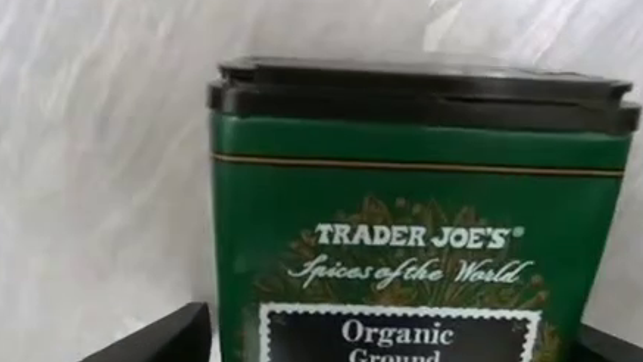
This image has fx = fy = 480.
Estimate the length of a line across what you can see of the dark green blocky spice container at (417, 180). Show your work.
True size ≈ 5.4 cm
Edge pixels: (218, 281), (592, 281)
Apparent size = 592 - 218 = 374 px
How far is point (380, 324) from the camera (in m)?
0.070
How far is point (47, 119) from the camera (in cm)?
8.7
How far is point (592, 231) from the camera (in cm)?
6.6
